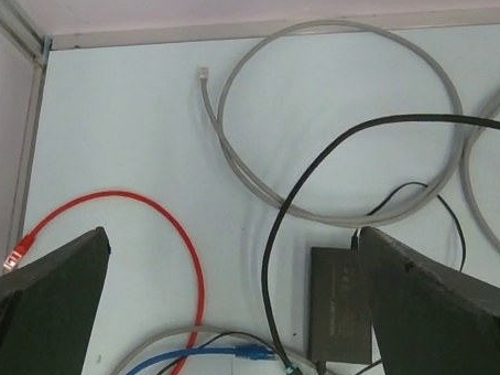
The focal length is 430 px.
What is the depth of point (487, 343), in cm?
7.3
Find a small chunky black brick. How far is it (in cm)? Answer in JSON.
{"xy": [341, 300], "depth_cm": 40.3}
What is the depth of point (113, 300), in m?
0.460
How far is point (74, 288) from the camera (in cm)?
11.8
